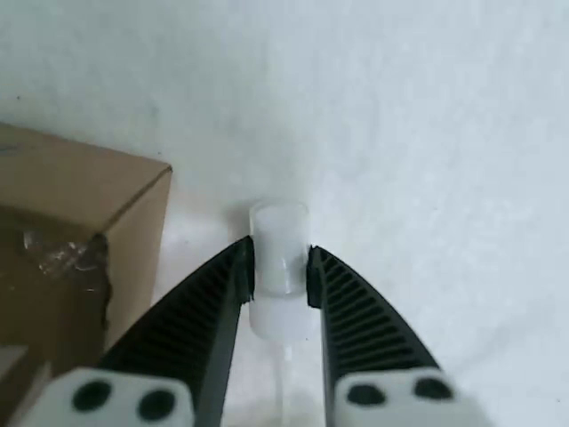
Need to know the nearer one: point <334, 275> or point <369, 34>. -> Point <334, 275>.
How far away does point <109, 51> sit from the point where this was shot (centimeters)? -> 14.3 cm.
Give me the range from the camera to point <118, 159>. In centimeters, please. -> 14.9 cm.
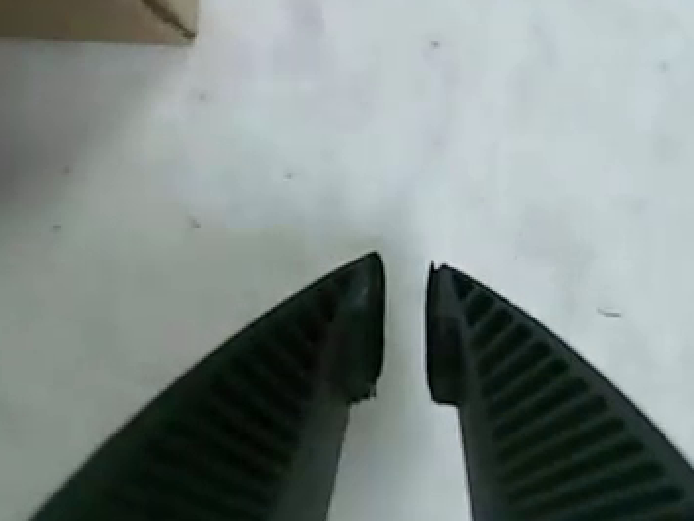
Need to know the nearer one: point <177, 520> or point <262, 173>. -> Point <177, 520>.
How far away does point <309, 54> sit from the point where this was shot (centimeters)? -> 17.8 cm.
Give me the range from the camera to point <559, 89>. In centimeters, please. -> 17.7 cm.
